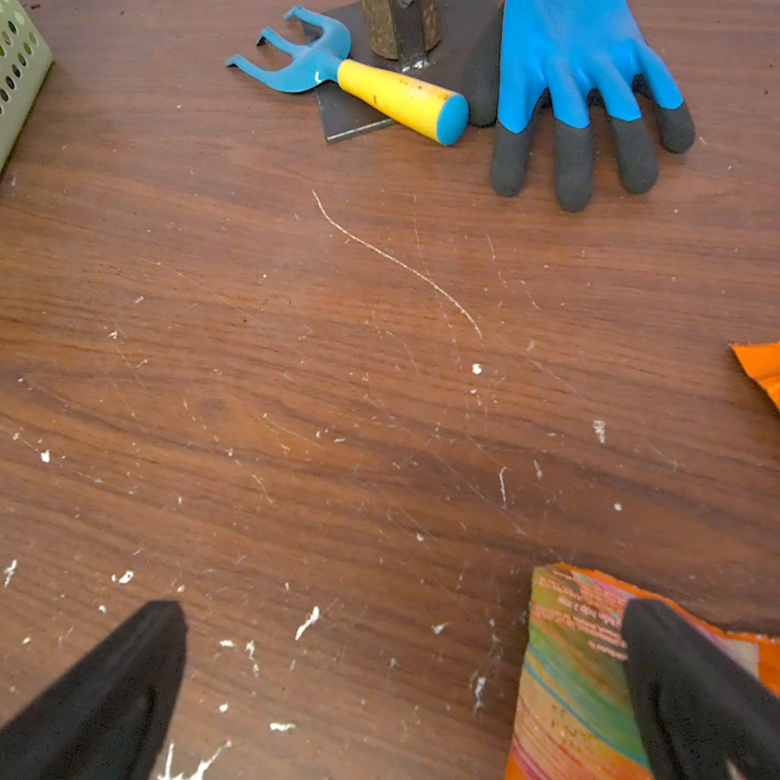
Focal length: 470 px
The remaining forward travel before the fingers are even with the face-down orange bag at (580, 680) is 3.1 cm.
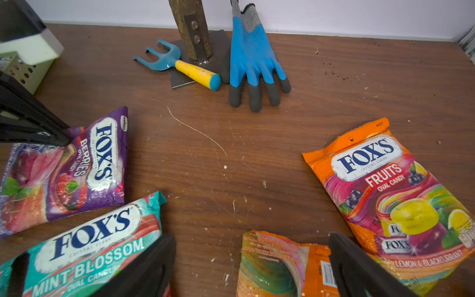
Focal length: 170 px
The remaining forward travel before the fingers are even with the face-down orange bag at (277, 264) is 3.5 cm.
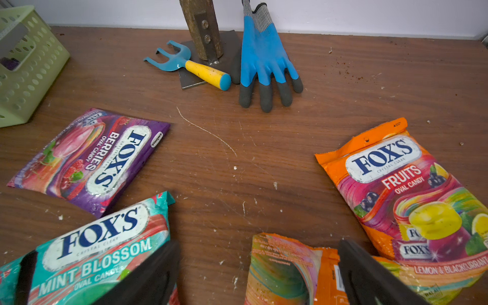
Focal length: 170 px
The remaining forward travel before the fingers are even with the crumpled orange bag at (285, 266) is 3.6 cm.
